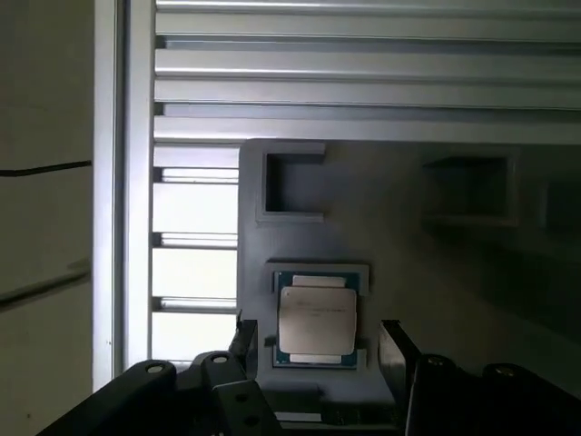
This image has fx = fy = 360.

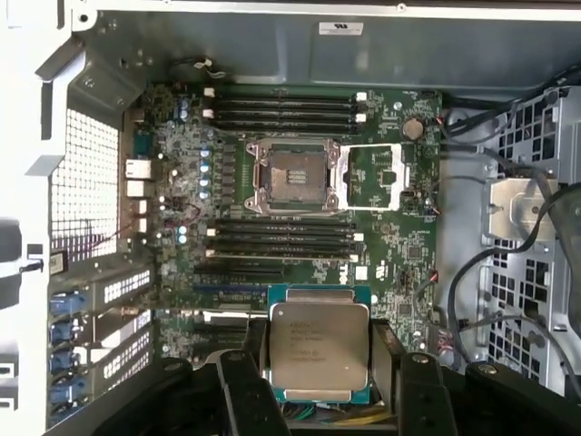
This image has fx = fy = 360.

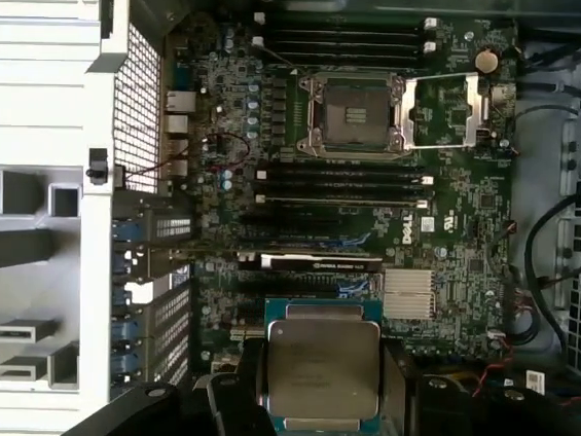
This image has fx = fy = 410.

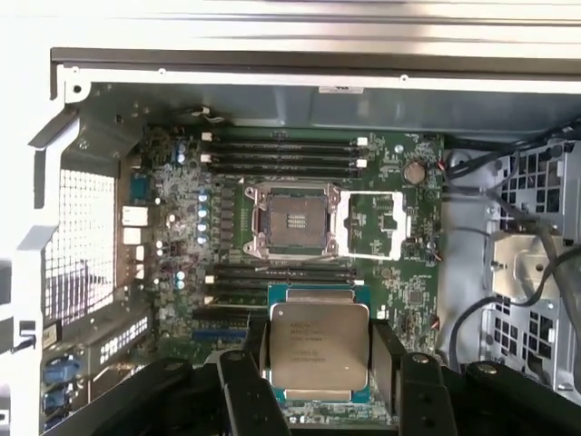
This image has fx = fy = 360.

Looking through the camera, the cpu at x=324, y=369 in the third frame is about 15 centimeters away.
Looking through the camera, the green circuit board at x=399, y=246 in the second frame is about 37 centimeters away.
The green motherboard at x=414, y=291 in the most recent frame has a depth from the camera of 36 centimeters.
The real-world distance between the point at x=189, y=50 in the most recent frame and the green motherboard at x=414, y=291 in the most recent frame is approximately 29 centimeters.
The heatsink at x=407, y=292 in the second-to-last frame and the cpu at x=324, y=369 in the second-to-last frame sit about 23 centimeters from each other.
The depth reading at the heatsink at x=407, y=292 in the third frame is 36 centimeters.
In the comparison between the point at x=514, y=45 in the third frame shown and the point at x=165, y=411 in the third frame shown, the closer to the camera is the point at x=165, y=411 in the third frame shown.
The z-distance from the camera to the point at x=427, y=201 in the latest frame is 36 centimeters.
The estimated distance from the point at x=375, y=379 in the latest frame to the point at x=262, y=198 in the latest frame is 23 centimeters.
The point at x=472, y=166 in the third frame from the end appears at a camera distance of 38 centimeters.
